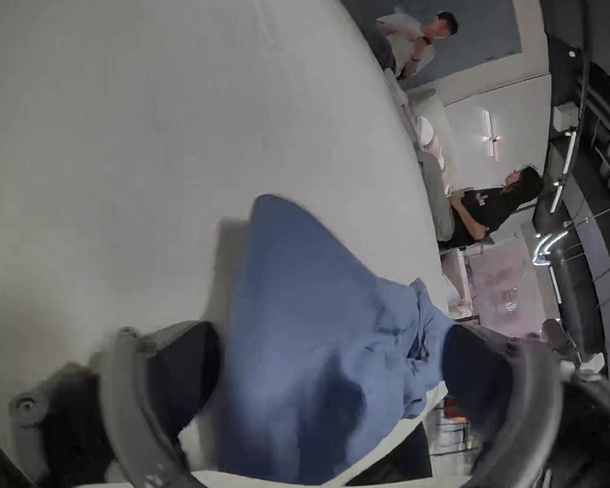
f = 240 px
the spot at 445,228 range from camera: 4.2ft
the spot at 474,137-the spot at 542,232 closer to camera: the spot at 474,137
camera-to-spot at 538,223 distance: 13.6ft
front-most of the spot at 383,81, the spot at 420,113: the spot at 383,81
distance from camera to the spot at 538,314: 13.4ft
